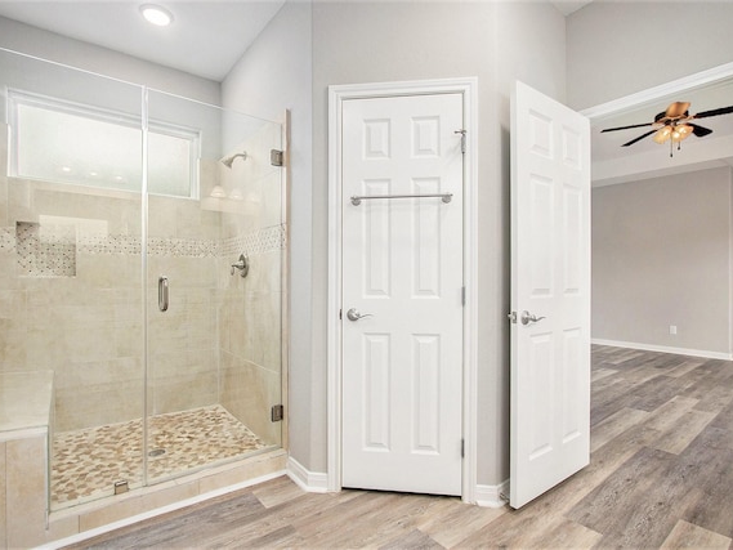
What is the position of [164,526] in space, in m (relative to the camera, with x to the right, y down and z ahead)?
(-0.94, 1.17, 1.79)

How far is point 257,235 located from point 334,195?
0.75m

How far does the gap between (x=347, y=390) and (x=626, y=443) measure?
2071mm

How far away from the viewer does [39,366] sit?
82.0 inches

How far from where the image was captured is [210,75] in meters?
3.42

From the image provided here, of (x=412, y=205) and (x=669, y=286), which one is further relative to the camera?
(x=669, y=286)

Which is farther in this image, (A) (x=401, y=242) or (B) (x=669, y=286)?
(B) (x=669, y=286)

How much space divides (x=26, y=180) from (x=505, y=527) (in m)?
3.02

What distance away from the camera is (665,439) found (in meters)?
2.80

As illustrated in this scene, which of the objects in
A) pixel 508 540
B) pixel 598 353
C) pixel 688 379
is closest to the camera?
pixel 508 540

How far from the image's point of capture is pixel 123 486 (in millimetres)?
1885

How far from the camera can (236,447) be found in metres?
2.36

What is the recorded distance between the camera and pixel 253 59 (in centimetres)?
291

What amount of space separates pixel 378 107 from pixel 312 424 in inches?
68.7

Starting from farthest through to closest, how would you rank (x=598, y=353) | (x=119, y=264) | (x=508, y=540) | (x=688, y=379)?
1. (x=598, y=353)
2. (x=688, y=379)
3. (x=119, y=264)
4. (x=508, y=540)

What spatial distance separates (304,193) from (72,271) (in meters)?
1.45

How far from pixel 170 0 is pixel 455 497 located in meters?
3.44

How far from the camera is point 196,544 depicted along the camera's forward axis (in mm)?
1666

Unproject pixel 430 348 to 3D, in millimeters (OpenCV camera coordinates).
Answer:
(332, 382, 2033)

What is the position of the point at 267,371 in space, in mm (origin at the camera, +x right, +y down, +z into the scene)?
(-643, 624, 2496)

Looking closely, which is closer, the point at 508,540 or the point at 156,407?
the point at 508,540

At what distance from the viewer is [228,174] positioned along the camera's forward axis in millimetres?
2553

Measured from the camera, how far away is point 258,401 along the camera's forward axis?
253cm
